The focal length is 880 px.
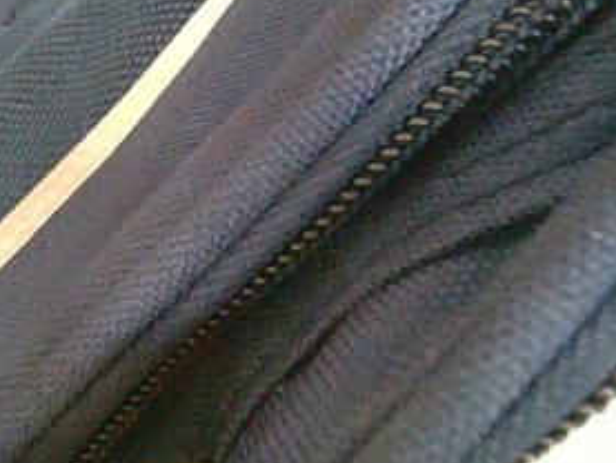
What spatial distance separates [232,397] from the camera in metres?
0.082

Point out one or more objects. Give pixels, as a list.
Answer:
- student bag (74, 201)

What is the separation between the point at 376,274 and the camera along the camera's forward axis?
77 mm

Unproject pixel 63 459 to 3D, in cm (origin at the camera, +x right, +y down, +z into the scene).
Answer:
(-2.4, 2.2, 8.6)

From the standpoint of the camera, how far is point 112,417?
84 mm

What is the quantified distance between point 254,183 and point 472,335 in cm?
2.4

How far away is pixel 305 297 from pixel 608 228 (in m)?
0.028

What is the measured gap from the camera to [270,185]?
77 mm

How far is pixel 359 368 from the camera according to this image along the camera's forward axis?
73mm

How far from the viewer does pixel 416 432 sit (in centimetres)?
6.2

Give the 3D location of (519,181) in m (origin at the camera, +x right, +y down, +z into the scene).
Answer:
(0.017, -0.004, 0.075)

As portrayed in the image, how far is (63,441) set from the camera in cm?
8.5

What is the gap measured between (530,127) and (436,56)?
0.033 ft

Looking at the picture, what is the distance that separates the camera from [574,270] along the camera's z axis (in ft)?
0.205
